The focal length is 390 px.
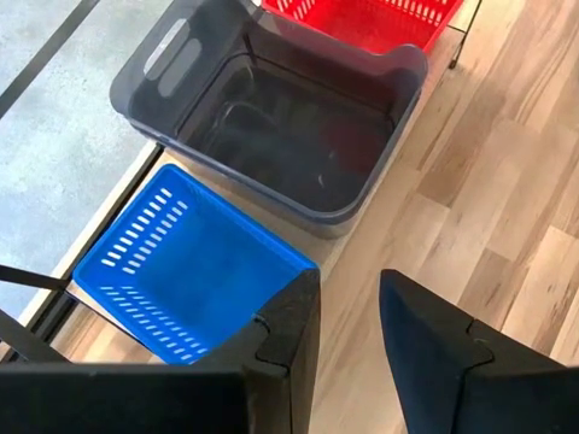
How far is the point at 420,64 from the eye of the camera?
0.286 meters

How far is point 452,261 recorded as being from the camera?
0.359 m

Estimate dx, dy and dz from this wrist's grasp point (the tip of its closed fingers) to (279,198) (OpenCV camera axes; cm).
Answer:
(-2.6, -3.3, 16.0)

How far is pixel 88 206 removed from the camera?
4.678 feet

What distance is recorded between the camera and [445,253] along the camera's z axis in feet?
1.186

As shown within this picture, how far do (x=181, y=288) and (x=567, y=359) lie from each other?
34.4cm

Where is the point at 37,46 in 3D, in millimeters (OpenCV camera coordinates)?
(-1019, -694, 1670)

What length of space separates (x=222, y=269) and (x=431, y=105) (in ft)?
0.895

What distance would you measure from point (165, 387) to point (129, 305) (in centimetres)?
30.4

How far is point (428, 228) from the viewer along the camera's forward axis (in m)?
0.370

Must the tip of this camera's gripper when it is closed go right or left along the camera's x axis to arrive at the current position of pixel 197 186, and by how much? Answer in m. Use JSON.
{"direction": "left", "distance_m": 0.090}

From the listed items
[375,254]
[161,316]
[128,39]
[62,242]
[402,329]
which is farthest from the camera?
[128,39]

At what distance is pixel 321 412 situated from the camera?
0.343 metres

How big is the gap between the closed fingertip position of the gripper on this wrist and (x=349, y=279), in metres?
0.266

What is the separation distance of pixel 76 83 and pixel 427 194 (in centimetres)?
161.9

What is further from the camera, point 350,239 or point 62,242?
point 62,242

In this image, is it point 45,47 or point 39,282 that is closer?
point 39,282

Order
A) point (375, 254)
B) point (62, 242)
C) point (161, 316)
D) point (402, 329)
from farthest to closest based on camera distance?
point (62, 242) > point (375, 254) > point (161, 316) > point (402, 329)

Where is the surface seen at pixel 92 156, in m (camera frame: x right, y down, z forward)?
(-0.714, -0.222, 1.480)

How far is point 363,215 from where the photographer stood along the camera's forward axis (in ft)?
1.258

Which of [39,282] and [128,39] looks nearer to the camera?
[39,282]

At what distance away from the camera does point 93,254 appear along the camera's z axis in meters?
0.303

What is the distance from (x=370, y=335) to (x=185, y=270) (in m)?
0.177

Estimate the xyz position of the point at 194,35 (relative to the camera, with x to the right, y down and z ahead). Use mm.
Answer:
(-80, -155, 341)

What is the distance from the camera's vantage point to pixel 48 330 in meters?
0.395

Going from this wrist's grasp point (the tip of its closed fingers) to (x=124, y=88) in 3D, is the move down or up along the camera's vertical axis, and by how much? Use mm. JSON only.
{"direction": "up", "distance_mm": 122}

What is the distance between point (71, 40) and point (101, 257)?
1.701 metres
